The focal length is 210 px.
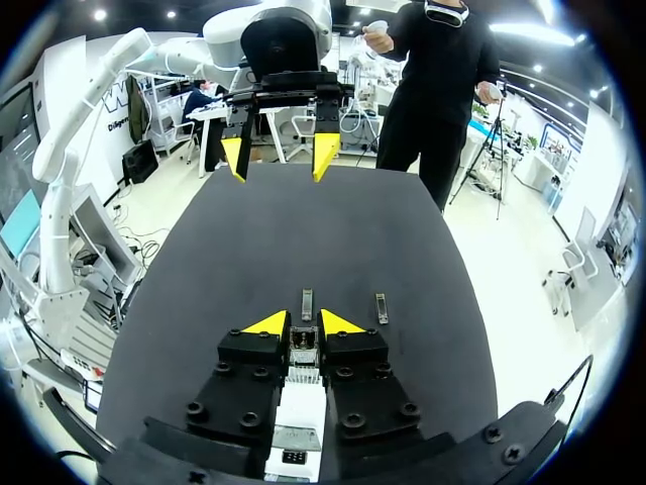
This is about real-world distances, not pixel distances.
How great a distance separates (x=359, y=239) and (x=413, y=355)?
0.242 metres

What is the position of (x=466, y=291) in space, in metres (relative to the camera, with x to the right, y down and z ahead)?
(0.296, 0.106, 0.318)

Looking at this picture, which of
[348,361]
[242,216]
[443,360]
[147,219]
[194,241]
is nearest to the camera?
[348,361]

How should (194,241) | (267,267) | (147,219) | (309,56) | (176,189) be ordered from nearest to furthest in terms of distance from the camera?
1. (309,56)
2. (267,267)
3. (194,241)
4. (147,219)
5. (176,189)

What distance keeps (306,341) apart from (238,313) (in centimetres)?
24.6

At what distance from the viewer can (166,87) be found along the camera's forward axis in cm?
237.4

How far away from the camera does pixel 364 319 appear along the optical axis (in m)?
0.302

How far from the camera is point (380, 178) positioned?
23.11 inches

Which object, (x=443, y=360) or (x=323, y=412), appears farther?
(x=443, y=360)

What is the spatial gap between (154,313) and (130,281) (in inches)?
51.39

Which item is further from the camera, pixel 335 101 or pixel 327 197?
pixel 327 197

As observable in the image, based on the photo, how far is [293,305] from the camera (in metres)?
0.323

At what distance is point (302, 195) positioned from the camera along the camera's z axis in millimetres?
524

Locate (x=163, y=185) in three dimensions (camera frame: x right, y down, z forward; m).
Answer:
(-1.799, -0.615, 2.096)

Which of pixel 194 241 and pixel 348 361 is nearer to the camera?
pixel 348 361

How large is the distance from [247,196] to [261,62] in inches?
15.56

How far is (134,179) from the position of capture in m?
2.175

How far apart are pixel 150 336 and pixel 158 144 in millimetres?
3670

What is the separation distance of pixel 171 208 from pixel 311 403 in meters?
2.136

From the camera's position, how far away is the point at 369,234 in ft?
1.407

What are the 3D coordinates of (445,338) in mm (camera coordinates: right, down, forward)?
(215, 165, 262)

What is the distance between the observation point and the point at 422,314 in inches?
11.75

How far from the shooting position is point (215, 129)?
6.376 ft
